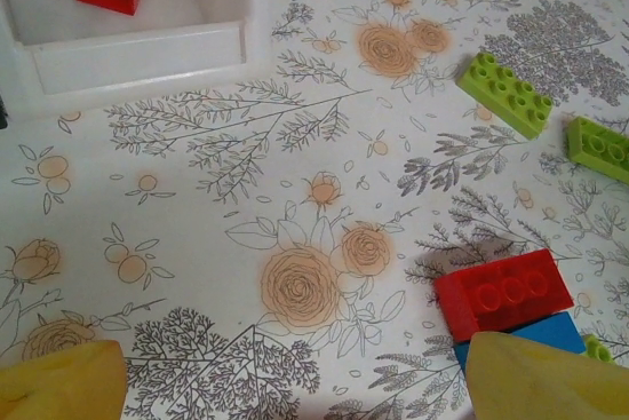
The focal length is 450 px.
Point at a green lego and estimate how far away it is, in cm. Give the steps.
Location: (510, 97)
Edges: (470, 67), (546, 124)
Size in the image = √((546 − 470)² + (124 − 67)²) = 95 px
Actual size ≈ 6.2 cm
Distance = focal length × actual size / size in the image = 450 × 6.2 / 95 = 29.4 cm
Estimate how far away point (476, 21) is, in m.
0.337
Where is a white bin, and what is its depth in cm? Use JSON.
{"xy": [63, 55], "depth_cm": 17.9}
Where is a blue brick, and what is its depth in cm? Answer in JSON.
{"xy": [556, 332], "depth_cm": 20.7}
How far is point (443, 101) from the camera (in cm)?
29.2
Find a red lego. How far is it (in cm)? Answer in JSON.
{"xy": [501, 295], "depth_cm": 21.9}
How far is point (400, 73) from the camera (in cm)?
29.2
